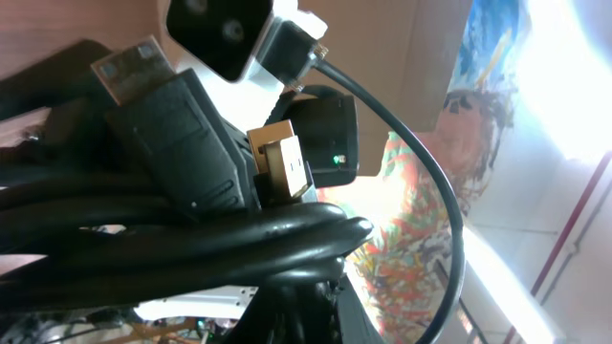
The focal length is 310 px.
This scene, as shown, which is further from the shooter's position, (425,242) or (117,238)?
(425,242)

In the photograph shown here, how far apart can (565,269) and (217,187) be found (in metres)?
2.99

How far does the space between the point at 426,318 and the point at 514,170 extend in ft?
6.03

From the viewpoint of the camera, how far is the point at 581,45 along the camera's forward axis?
6.598 feet

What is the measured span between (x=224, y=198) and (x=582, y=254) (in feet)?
9.35

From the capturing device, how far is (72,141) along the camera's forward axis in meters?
0.11

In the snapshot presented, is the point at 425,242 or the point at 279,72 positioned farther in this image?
the point at 425,242

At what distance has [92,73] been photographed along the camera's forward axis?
0.361 ft

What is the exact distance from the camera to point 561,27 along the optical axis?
2.05 metres

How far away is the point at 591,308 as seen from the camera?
2.08 metres

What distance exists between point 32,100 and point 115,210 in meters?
0.05

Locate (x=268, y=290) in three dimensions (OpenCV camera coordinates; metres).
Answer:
(-0.009, 0.027, 0.072)

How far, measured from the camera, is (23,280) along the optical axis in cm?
7.4

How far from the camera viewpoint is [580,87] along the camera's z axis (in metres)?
1.75

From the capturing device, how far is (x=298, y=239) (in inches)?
3.06

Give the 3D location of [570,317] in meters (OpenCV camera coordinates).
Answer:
(1.924, 1.058, 2.241)

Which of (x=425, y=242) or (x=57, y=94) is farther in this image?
(x=425, y=242)
